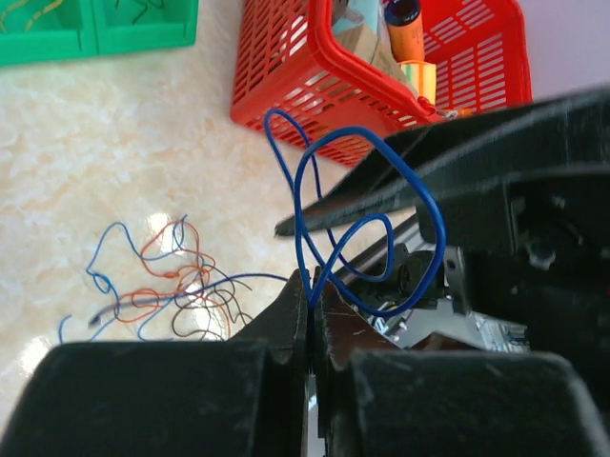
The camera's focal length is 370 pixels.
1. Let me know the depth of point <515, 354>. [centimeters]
3 cm
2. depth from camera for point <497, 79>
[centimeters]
63 cm
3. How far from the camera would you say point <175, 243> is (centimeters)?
45 cm
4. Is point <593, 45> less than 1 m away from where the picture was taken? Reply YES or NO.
YES
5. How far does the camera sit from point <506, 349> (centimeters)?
94 cm
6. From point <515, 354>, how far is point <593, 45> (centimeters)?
76 cm
